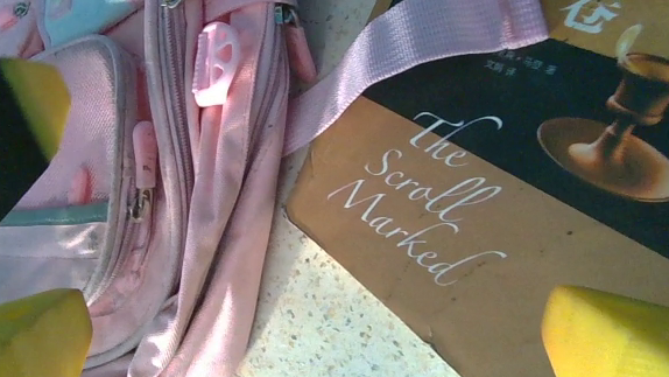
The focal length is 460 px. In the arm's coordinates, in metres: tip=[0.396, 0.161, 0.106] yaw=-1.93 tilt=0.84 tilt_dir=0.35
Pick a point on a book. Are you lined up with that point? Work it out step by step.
Book: pixel (458, 244)
Going straight down, the gripper lands at: (448, 269)
Offset right in the picture ~ 0.004 m
Offset up in the picture ~ 0.008 m
Picture right, in the arm's axes = (cos(yaw), sin(yaw)) = (cos(-1.93), sin(-1.93)) = (-0.352, -0.936)
Picture up, in the arm's axes = (-sin(yaw), cos(yaw)) = (0.936, -0.352)
Move = offset right * picture right + offset up * picture up = 0.004 * (-0.352, -0.936) + 0.008 * (0.936, -0.352) = (0.006, -0.007) m
New position = tip + move = (0.396, 0.161) + (0.006, -0.007) = (0.402, 0.154) m
Length of the move = sqrt(0.006**2 + (-0.007)**2) = 0.009 m
Lined up (within 0.02 m)? 0.009 < 0.02, so yes
